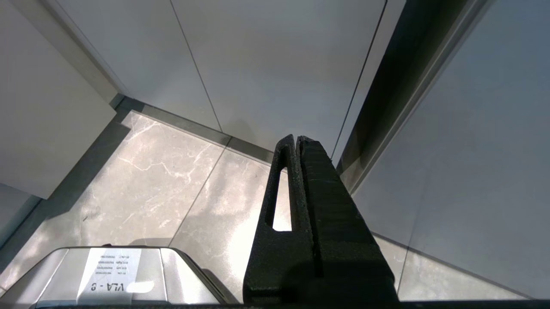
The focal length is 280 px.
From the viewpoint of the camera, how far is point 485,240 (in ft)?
1.734

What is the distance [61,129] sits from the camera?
72.1 cm

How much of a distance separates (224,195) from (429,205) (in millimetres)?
575

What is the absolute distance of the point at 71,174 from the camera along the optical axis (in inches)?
35.62

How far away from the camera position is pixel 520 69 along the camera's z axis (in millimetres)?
224

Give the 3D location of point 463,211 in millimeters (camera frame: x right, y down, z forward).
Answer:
(320, 97, 468)

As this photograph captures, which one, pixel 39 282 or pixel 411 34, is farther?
pixel 39 282

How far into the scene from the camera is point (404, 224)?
651mm

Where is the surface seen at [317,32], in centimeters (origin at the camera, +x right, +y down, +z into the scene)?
(5.7, -16.6, 37.5)

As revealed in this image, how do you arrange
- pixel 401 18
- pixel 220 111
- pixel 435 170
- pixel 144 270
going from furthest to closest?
1. pixel 220 111
2. pixel 144 270
3. pixel 435 170
4. pixel 401 18

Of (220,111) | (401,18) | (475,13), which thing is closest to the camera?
(475,13)

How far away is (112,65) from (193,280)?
0.595 m

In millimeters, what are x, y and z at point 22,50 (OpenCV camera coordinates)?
(-528, -218, 578)

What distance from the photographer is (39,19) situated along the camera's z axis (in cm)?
61.4

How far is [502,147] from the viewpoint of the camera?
1.001ft

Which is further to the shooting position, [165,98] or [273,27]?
[165,98]

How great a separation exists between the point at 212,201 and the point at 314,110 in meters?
0.483

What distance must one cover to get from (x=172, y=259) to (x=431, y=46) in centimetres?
54.2

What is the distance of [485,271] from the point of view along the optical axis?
0.683 meters

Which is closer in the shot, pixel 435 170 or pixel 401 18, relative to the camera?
pixel 401 18

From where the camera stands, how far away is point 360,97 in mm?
452

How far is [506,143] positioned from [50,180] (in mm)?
977

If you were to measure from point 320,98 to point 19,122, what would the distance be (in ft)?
2.209
